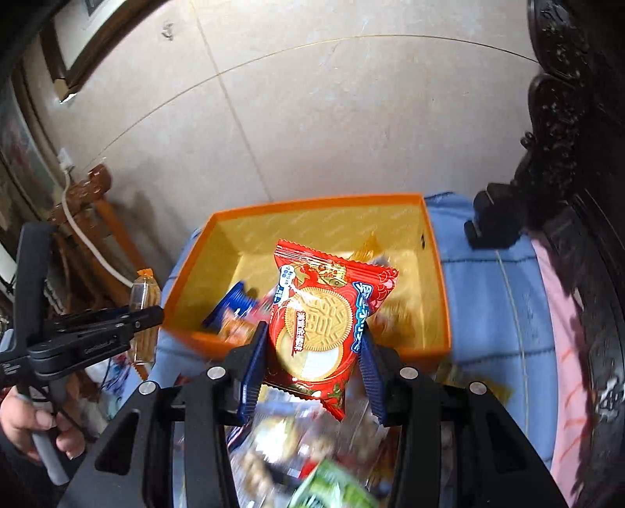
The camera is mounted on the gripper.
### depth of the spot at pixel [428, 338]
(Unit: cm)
Roughly 25.8 centimetres.

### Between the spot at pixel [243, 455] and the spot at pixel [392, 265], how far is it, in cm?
They're about 33.7 centimetres apart.

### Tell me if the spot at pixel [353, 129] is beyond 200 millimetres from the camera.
Yes.

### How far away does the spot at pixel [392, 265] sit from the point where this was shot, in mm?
The camera is 368 millimetres from the spot at pixel [392, 265].

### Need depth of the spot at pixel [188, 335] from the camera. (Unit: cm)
The depth is 24.4 centimetres.

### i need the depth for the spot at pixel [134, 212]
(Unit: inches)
21.8 inches from the camera.

